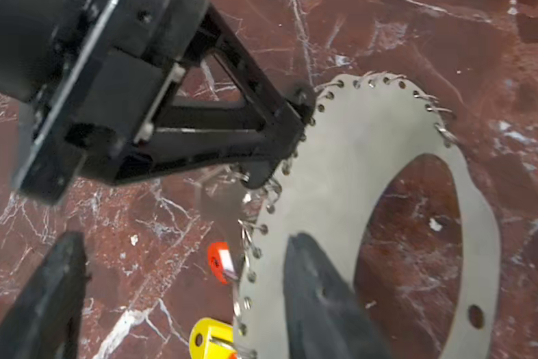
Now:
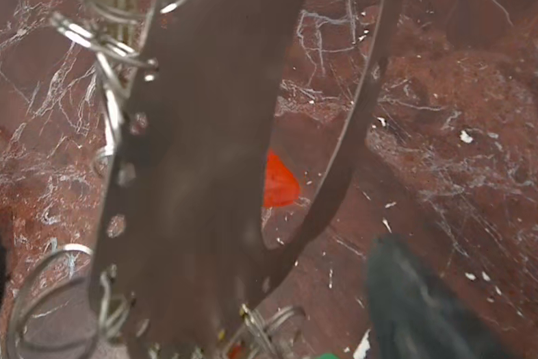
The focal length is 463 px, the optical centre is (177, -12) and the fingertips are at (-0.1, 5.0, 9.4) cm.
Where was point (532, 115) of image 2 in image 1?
[493, 198]
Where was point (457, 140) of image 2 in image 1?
[427, 228]
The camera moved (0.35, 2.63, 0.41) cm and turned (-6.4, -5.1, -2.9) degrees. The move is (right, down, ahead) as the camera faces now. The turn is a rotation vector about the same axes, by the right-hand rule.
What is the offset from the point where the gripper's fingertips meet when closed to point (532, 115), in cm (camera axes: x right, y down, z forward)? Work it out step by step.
Same point in image 1: (493, 198)
Lens distortion: small, but non-square pixels can throw off triangulation
Depth: about 24.5 cm
Right of the camera: about 18.9 cm
Down from the camera: about 6.3 cm
From the fingertips = (right, down, depth) - fingertips = (18.9, 6.3, 24.5) - (-0.1, 5.0, 9.4) = (19.0, 1.3, 15.1) cm
Between the fingers? no
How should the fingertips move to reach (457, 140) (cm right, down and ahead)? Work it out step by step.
Same point in image 1: (427, 228)
Lens distortion: small, but non-square pixels can throw off triangulation
Depth: about 25.4 cm
Right of the camera: about 15.4 cm
Down from the camera: about 7.8 cm
From the fingertips = (right, down, depth) - fingertips = (15.4, 7.8, 25.4) - (-0.1, 5.0, 9.4) = (15.5, 2.8, 16.0) cm
Between the fingers? no
